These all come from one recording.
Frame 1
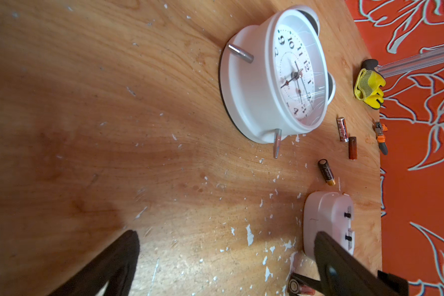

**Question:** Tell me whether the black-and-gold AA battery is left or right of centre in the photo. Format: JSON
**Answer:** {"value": "right"}

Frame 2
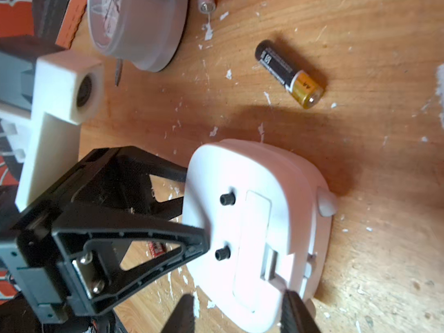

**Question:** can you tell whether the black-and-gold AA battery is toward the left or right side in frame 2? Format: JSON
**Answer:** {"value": "right"}

